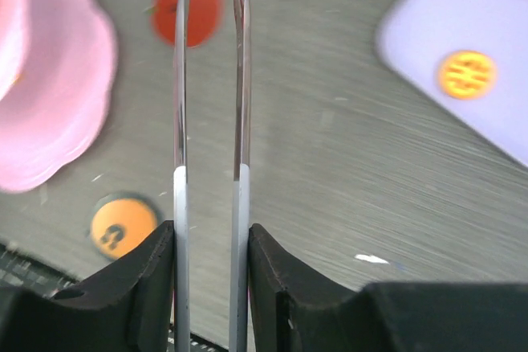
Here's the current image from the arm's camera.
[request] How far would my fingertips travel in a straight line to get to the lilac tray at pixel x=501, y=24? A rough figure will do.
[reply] 37 cm
